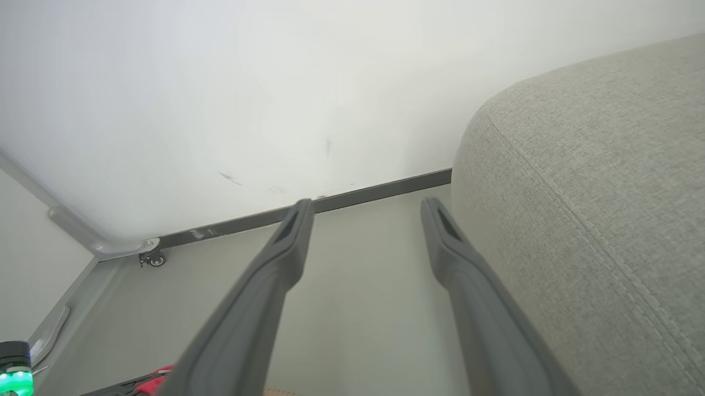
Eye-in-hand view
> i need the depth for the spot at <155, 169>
~66.2 cm.
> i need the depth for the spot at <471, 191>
~30.9 cm.
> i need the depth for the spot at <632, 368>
~13.1 cm.
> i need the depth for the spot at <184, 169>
~66.4 cm.
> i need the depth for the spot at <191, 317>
~62.2 cm.
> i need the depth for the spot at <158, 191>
~70.6 cm.
